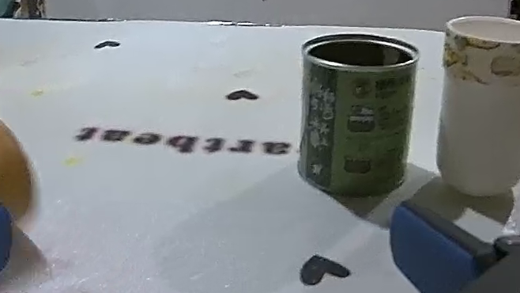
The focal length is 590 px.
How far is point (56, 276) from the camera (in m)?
0.269
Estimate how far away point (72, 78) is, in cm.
55.8
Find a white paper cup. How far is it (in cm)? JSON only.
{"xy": [494, 58], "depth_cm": 28.7}
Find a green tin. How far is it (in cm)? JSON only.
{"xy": [358, 79], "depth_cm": 31.6}
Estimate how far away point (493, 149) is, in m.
0.304
